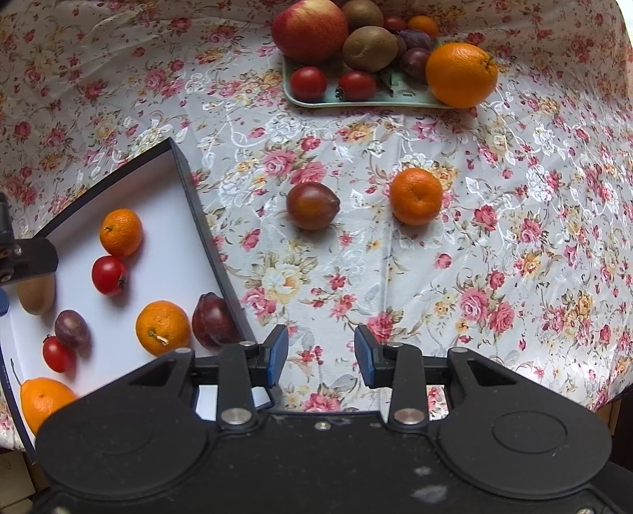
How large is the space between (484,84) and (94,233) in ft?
1.216

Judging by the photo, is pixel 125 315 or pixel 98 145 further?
pixel 98 145

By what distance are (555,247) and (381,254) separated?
0.179 metres

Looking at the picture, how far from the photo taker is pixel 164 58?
23.9 centimetres

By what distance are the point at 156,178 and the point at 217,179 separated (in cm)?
5.6

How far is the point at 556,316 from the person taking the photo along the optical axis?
206 millimetres

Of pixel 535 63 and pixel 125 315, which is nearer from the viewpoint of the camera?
pixel 125 315

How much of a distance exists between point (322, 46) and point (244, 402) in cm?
27.2

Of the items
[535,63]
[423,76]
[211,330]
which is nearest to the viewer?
[211,330]

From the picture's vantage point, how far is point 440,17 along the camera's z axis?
0.245 metres

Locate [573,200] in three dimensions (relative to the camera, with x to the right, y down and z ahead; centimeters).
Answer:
(26.9, -6.4, 23.0)

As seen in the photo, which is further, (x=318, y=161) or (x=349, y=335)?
(x=318, y=161)

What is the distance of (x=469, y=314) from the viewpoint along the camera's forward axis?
0.207 metres

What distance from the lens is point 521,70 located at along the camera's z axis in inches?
10.53

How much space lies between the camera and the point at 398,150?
23.3 centimetres

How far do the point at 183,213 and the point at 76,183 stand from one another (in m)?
0.171

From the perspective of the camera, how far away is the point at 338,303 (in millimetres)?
209

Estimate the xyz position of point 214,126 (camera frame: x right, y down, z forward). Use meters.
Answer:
(-0.103, -0.124, 0.241)

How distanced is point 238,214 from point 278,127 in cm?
8.6

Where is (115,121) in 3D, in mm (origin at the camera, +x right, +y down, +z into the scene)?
(-235, -155, 242)

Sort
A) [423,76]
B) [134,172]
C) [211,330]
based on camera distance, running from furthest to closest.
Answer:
[423,76] > [134,172] > [211,330]

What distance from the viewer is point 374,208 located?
22.4 cm

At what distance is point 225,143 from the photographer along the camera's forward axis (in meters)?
0.237
